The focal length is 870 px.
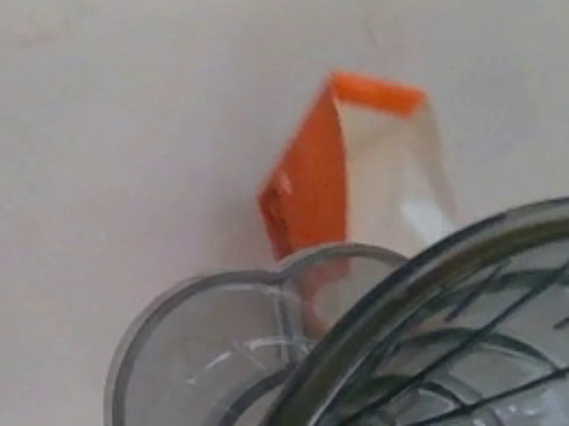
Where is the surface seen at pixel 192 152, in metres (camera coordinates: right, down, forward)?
(-0.058, -0.037, 0.541)

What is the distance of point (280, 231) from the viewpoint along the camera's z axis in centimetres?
51.9

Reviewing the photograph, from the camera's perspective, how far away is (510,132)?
2.274ft

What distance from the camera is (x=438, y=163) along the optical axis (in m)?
0.455

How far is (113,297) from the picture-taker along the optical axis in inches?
18.50

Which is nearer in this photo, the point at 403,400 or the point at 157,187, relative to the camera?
the point at 403,400

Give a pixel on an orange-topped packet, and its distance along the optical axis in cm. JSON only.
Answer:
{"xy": [359, 165], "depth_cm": 44.0}

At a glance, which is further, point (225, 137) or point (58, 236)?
point (225, 137)

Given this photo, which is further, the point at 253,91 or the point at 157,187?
the point at 253,91

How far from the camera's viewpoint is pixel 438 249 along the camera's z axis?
0.106m

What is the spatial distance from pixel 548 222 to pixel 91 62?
0.459 metres

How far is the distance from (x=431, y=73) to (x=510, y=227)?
1.922 ft

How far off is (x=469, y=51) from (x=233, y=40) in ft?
0.693

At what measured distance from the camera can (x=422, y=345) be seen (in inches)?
5.87

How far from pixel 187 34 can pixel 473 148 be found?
0.230m

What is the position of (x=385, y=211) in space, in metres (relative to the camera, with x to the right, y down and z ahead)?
(0.049, 0.000, 0.443)

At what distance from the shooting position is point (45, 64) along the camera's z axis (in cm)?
52.0

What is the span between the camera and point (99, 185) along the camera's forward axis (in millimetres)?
498
